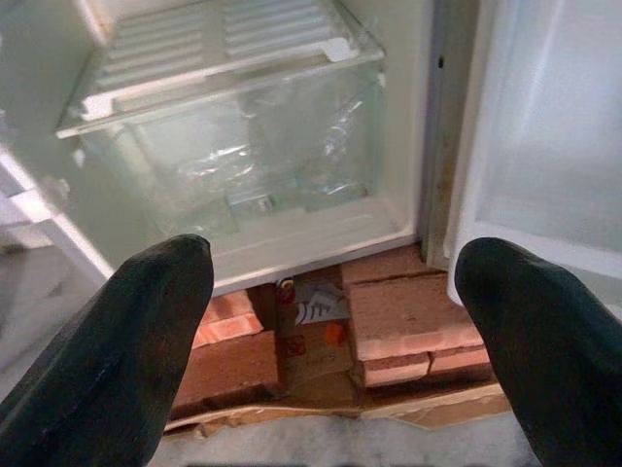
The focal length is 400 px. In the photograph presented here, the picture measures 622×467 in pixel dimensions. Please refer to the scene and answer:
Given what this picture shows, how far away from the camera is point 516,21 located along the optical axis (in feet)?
0.76

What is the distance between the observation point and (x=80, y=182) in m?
0.45

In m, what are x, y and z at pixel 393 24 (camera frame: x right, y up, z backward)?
(0.079, 0.205, -0.391)

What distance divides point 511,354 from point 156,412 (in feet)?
0.23

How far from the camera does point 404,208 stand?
0.54 meters

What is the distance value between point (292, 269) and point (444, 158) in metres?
0.26

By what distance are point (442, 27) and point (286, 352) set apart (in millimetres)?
559

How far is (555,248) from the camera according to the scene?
33.1 cm

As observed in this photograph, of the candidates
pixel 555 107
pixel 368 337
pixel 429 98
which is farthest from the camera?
pixel 368 337

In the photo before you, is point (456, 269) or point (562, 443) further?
point (456, 269)

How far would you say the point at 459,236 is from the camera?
1.184 feet

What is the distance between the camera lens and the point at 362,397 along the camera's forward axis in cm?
60.3

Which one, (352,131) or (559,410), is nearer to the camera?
(559,410)

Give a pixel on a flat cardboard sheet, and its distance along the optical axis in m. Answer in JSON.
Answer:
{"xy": [321, 409], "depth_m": 0.601}

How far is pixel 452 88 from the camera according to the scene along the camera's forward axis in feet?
1.06

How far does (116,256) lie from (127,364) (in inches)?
19.08

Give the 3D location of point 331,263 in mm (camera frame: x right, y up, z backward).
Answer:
(26, -44, -567)

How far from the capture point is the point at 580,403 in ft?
0.20
